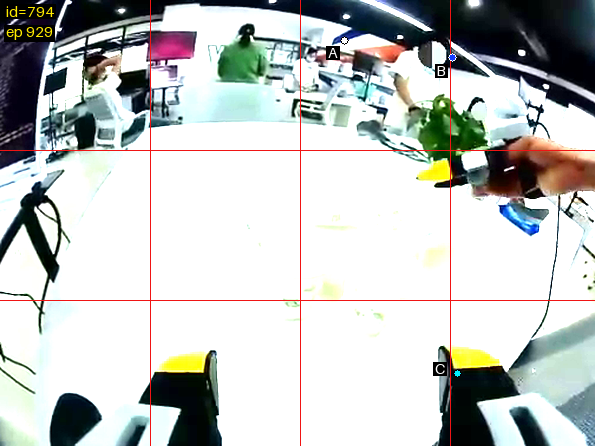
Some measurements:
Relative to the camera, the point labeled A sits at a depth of 441.5 cm.
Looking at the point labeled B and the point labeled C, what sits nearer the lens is the point labeled C.
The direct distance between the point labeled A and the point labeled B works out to 264.1 cm.
